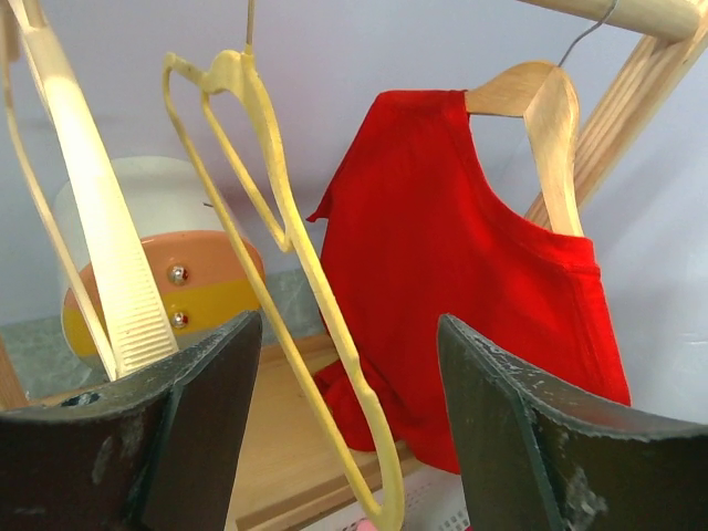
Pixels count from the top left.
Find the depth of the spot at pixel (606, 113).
Its depth is about 0.411 m.

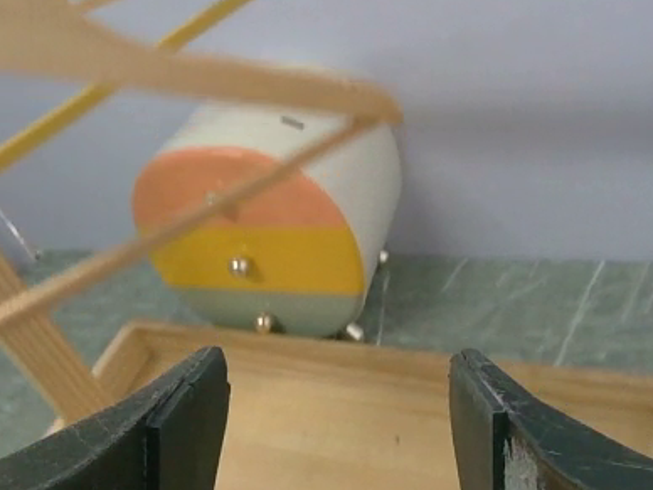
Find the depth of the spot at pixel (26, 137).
Its depth is about 0.400 m.

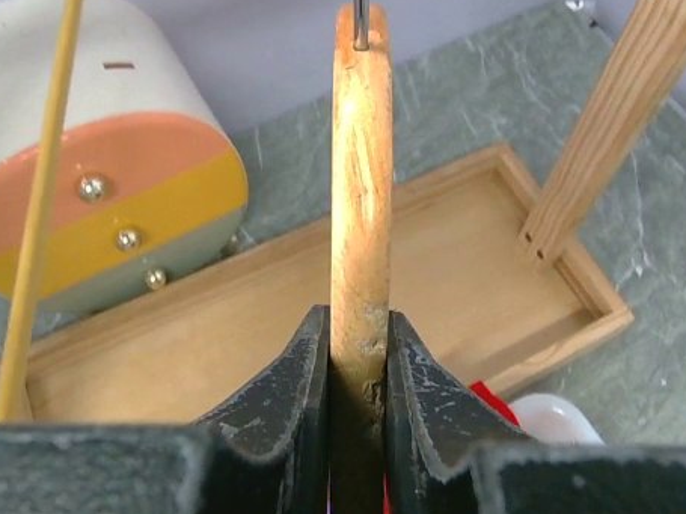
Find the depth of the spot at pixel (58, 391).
Its depth is about 0.583 m.

